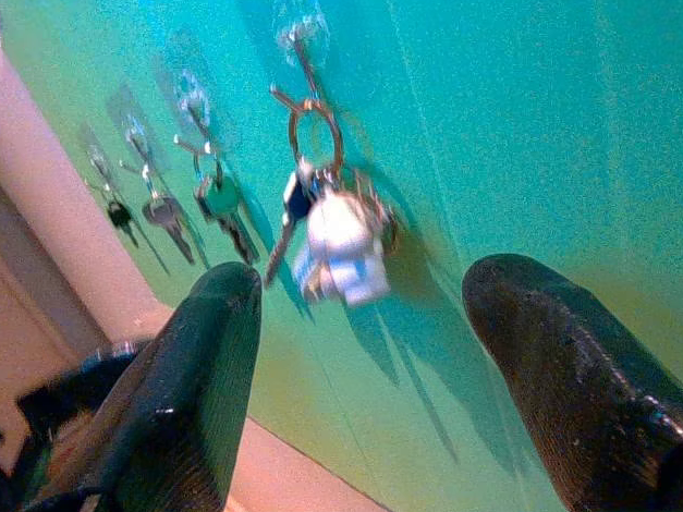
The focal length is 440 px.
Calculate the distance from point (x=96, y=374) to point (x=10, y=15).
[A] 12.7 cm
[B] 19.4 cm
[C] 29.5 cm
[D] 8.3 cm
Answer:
[C] 29.5 cm
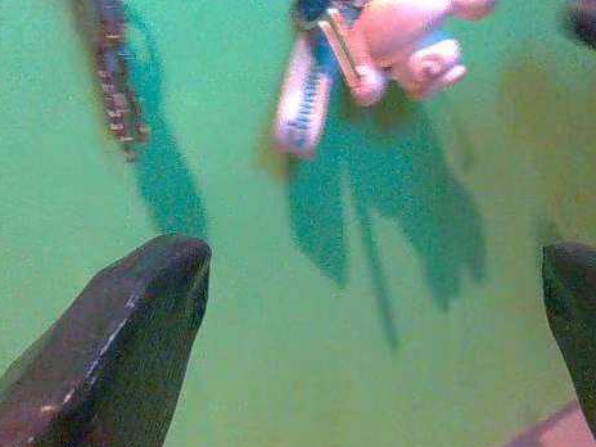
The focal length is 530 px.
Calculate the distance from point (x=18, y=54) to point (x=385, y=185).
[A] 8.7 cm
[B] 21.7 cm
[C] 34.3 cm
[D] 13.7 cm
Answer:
[D] 13.7 cm
